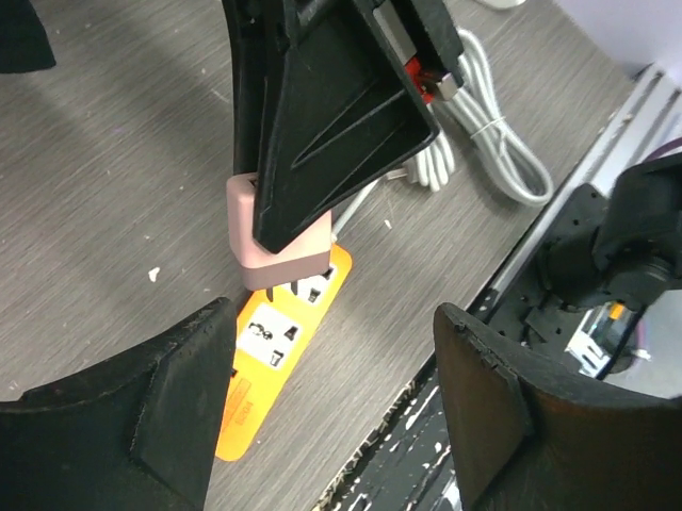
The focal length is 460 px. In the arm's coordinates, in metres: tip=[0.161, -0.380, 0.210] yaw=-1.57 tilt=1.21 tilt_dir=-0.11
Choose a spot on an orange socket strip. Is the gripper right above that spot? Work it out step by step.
Orange socket strip: pixel (279, 324)
Going straight down, the gripper lands at: (263, 362)
Offset right in the picture ≈ 0.009 m
Offset up in the picture ≈ 0.025 m
Picture right, in the arm's axes = (cos(yaw), sin(yaw)) = (cos(-1.57), sin(-1.57)) = (0.001, -1.000)
Picture up, in the arm's axes = (-sin(yaw), cos(yaw)) = (1.000, 0.001)
Move = offset right × picture right + offset up × picture up = 0.009 × (0.001, -1.000) + 0.025 × (1.000, 0.001) = (0.025, -0.009) m
Goal = tip + move = (0.161, -0.380) + (0.025, -0.009) = (0.186, -0.389) m
Distance to move = √(0.025² + (-0.009)²) = 0.027 m
Lined up (within 0.02 m)? 0.027 ≥ 0.02, so no
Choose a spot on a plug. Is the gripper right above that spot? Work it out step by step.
Plug: pixel (270, 270)
Going straight down, the gripper lands at: (263, 362)
Offset right in the picture ≈ -0.015 m
Offset up in the picture ≈ 0.026 m
Picture right, in the arm's axes = (cos(yaw), sin(yaw)) = (cos(-1.57), sin(-1.57)) = (0.001, -1.000)
Picture up, in the arm's axes = (-sin(yaw), cos(yaw)) = (1.000, 0.001)
Move = offset right × picture right + offset up × picture up = -0.015 × (0.001, -1.000) + 0.026 × (1.000, 0.001) = (0.026, 0.015) m
Goal = tip + move = (0.161, -0.380) + (0.026, 0.015) = (0.187, -0.365) m
Distance to move = √(0.026² + 0.015²) = 0.030 m
Lined up (within 0.02 m)? 0.030 ≥ 0.02, so no
